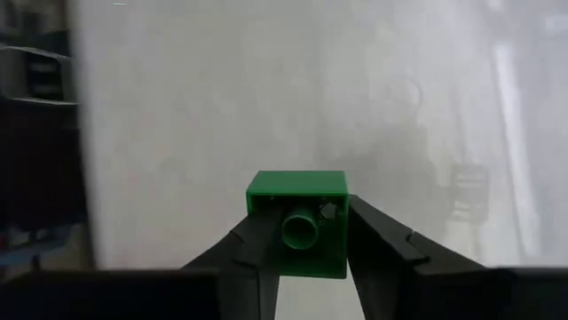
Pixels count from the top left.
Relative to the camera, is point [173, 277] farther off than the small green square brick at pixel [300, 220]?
no
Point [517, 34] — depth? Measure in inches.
5.9 in
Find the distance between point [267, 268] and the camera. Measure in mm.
68 mm
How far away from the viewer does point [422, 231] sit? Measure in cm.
17.0 cm
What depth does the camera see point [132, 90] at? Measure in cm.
24.7 cm
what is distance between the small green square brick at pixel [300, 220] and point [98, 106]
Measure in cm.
25.3 cm
